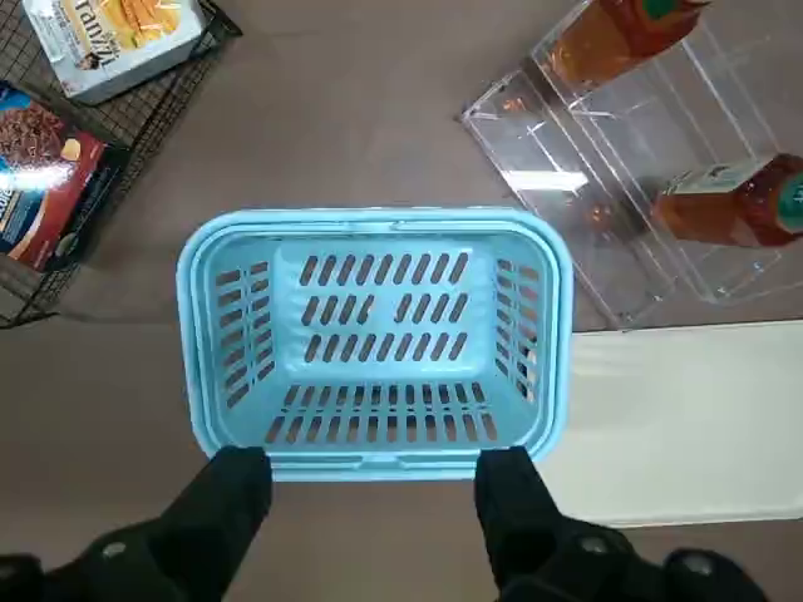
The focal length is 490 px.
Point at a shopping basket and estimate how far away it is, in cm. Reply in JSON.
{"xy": [377, 326], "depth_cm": 58.0}
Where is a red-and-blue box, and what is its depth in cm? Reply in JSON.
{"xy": [44, 176], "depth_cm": 48.8}
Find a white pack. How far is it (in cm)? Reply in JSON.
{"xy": [113, 44], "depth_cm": 47.6}
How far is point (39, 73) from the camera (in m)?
0.52
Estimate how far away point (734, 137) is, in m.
0.54
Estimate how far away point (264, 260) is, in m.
0.53
